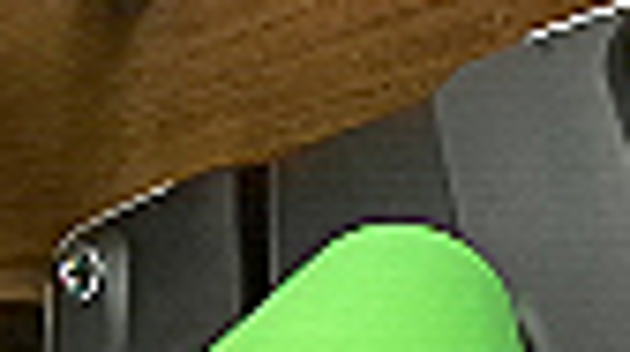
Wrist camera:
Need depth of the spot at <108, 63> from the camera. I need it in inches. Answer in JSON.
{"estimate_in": 38.6}
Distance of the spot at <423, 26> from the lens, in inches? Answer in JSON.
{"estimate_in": 28.3}
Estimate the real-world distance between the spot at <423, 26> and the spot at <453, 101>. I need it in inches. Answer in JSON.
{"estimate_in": 9.7}
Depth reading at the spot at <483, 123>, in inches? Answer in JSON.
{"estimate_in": 18.6}
